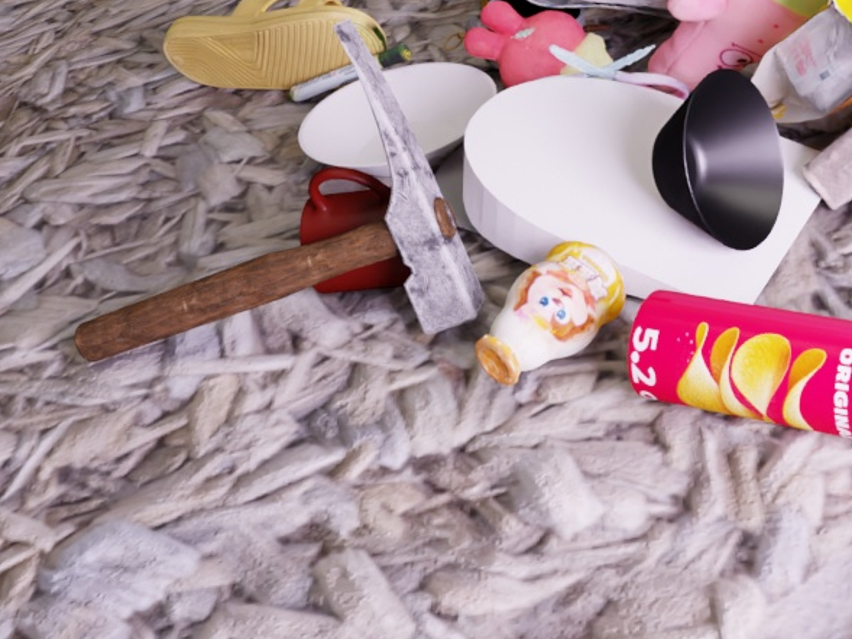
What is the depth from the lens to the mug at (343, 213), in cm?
96.4
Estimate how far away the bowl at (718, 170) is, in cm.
91.1
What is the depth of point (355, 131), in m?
1.131
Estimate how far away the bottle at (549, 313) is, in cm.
86.3
